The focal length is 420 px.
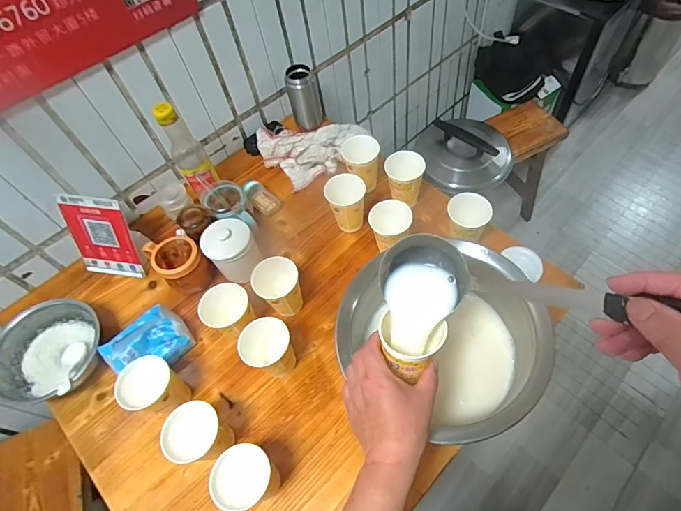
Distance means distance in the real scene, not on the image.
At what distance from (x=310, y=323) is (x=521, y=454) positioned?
860mm

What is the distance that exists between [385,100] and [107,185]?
831 mm

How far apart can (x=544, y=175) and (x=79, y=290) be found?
1.635 m

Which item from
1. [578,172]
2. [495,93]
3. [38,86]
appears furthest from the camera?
[578,172]

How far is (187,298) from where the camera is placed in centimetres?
83.6

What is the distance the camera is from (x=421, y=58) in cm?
131.9

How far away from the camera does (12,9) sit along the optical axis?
0.624 meters

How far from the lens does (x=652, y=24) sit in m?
1.719

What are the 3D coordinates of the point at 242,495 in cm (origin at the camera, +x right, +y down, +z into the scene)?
(-12.3, 30.7, 54.9)

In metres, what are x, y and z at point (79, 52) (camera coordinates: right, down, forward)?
(-0.408, -0.322, 0.705)

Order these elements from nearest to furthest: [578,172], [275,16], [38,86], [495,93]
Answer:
[38,86] → [275,16] → [495,93] → [578,172]

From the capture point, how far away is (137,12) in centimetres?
71.9

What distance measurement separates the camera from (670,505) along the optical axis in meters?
1.062

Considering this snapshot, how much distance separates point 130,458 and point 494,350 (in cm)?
60.5

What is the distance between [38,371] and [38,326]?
0.079 metres

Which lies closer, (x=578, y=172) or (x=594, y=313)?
(x=594, y=313)

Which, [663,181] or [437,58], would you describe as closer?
[437,58]

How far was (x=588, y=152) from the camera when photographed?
1.714 meters

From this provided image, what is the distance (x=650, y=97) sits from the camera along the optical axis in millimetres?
1850

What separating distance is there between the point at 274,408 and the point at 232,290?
0.690 ft

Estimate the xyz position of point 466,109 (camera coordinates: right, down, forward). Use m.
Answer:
(0.507, -0.584, 1.633)

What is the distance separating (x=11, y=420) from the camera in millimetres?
1055

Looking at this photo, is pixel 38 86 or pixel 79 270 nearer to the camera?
pixel 38 86
